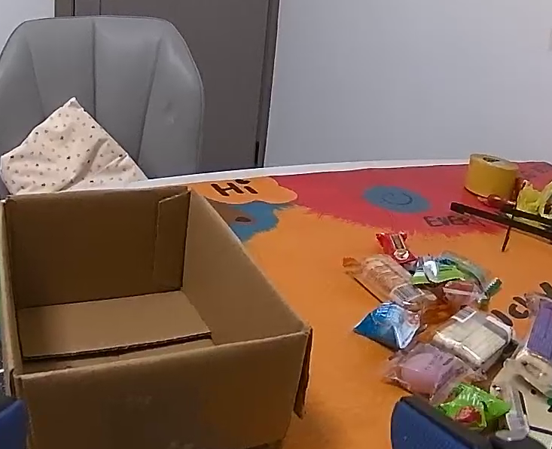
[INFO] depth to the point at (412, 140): 1.55 m.
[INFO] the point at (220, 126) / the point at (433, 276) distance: 1.87 m.
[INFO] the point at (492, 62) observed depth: 1.25 m.
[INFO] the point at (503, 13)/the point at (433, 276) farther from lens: The point at (503, 13).
